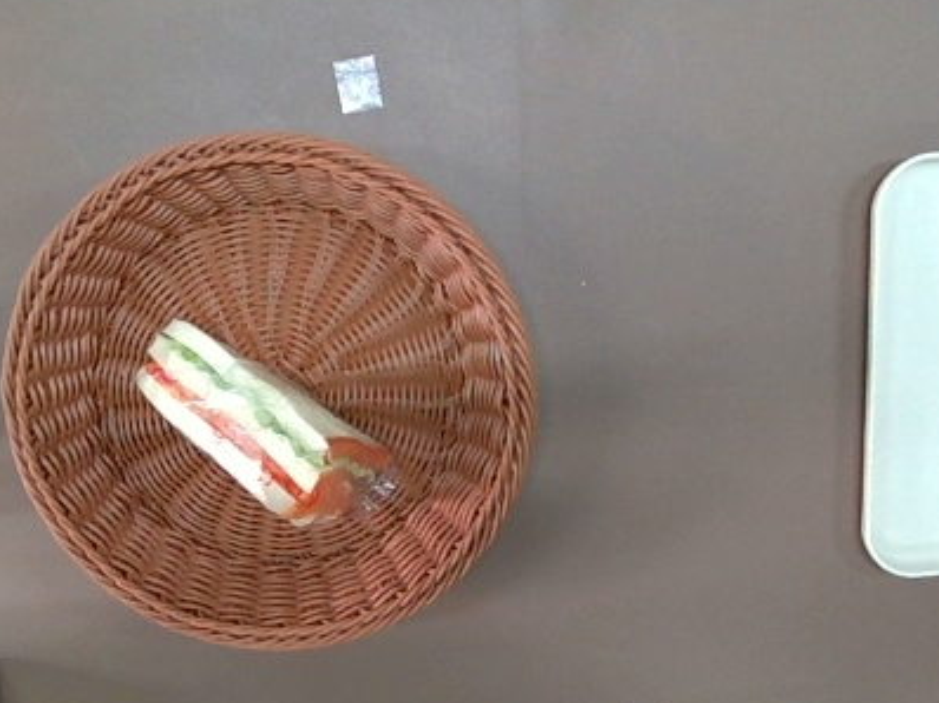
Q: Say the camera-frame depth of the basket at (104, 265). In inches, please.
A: 20.4 in
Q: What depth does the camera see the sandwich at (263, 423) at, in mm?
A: 465 mm
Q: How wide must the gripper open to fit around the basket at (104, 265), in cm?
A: 29.5 cm
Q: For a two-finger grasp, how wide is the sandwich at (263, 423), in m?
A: 0.054 m
